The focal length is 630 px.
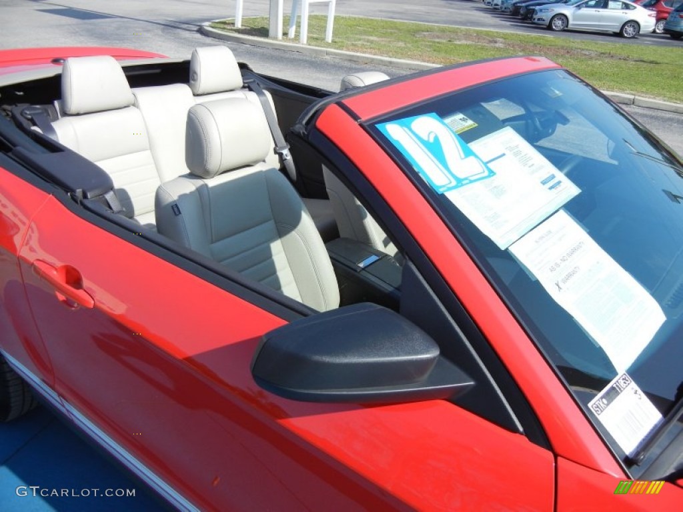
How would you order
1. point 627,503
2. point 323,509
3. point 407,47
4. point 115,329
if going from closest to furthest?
point 627,503 < point 323,509 < point 115,329 < point 407,47

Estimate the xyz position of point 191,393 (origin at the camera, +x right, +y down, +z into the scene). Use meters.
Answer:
(-0.36, 0.33, 1.54)

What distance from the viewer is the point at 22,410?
8.64 ft

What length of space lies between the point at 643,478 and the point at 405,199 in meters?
0.68

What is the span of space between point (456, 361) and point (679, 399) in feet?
1.52

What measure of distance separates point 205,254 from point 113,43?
1092 centimetres

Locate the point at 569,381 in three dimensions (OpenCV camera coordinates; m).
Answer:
(0.43, 0.24, 1.21)

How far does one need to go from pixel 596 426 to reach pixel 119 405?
127 centimetres

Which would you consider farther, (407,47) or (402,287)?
(407,47)

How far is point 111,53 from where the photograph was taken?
3818 millimetres

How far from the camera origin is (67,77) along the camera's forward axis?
312 cm

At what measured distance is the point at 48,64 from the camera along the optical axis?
3377 millimetres

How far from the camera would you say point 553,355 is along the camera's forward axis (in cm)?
123

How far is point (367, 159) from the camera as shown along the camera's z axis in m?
1.37

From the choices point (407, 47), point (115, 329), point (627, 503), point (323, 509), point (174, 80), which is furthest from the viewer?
point (407, 47)

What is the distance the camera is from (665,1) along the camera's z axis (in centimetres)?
2434

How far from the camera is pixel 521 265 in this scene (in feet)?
4.37

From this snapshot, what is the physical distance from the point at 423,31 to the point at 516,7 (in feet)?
36.9

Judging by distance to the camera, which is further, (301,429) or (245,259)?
(245,259)

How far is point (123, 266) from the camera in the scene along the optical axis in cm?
173

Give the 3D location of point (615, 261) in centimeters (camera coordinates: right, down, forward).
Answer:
(64, 1, 147)

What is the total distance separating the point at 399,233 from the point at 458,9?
97.0ft

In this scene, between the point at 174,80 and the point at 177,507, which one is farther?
the point at 174,80
